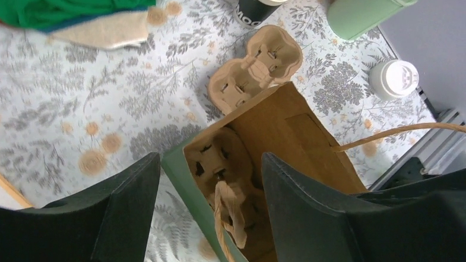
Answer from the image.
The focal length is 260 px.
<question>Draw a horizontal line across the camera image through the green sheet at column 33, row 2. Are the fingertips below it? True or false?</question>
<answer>True.</answer>
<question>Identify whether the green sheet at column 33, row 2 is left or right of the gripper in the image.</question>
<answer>Left.</answer>
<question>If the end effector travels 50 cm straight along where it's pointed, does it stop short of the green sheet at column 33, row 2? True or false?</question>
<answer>False.</answer>
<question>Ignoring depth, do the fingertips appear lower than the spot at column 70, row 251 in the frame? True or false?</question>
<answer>False.</answer>
